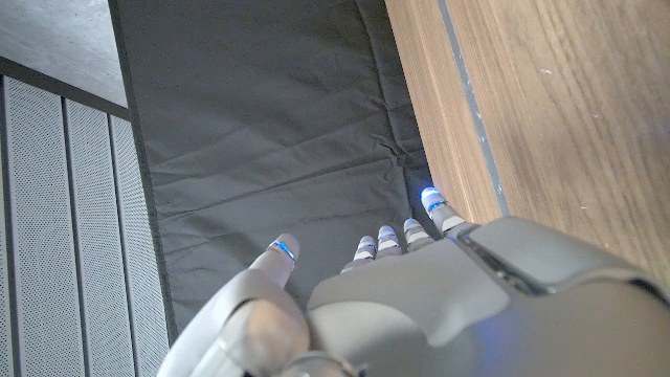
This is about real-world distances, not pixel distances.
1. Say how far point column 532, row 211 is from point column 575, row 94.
3.8 inches
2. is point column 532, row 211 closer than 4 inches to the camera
no
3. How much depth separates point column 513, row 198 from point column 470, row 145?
2.5 inches
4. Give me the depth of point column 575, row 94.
5.3 inches
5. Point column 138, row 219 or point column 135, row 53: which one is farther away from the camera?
point column 138, row 219
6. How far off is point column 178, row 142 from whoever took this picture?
27.3 inches
